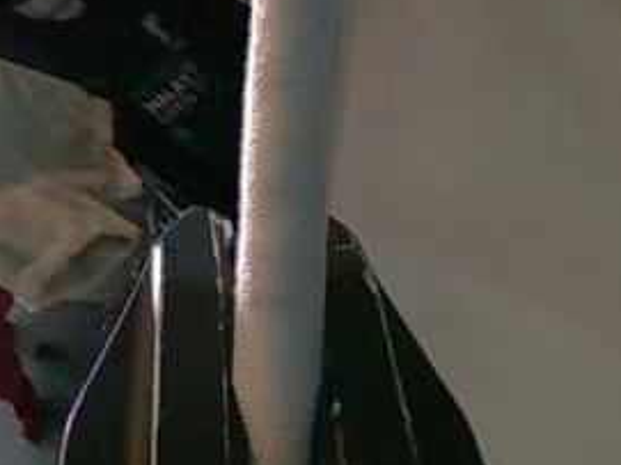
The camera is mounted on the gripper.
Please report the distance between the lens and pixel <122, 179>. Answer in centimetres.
Roughly 109 cm.

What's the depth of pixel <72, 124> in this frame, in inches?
The camera is 44 in from pixel <72, 124>.

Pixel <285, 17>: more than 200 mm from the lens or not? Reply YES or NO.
NO

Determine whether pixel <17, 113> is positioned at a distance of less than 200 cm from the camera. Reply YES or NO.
YES

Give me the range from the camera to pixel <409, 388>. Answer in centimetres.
8 cm or so.

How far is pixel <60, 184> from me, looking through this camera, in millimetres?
I'd say 1010 mm.

